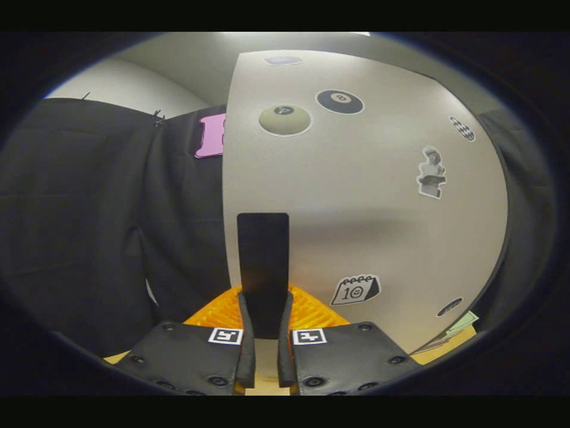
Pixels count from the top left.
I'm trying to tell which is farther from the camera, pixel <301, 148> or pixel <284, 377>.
I'd go with pixel <301, 148>.

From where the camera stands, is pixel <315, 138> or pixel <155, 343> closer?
Pixel <155, 343> is closer.

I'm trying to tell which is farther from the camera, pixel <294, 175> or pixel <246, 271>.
Pixel <294, 175> sits farther back.

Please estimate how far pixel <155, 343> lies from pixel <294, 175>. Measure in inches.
Around 5.9 in, point to point.

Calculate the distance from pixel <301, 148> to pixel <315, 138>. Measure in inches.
I get 0.6 in.

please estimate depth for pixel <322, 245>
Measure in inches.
I'd estimate 5.8 in.

